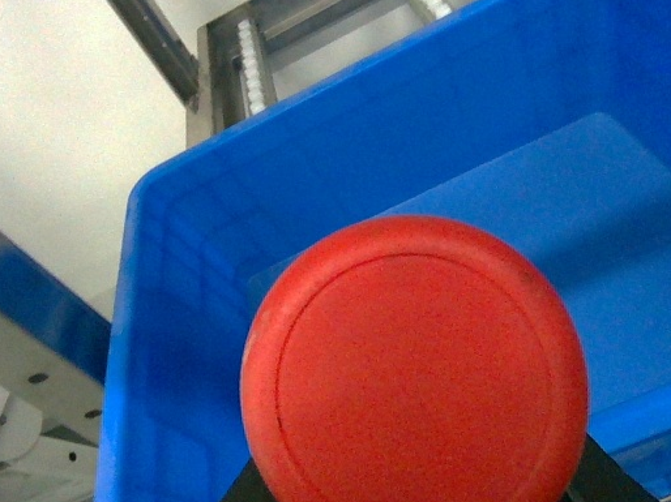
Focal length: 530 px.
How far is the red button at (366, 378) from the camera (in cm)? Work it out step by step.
Physical size ≈ 4.1 cm
Edge pixels: (240, 378), (588, 378)
Size in the image = 588 - 240 = 348 px
Depth = focal length × physical size / size in the image = 530 × 4.1 / 348 = 6.2 cm
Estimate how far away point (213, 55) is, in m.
0.904
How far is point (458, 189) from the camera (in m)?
0.496
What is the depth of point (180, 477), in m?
0.315
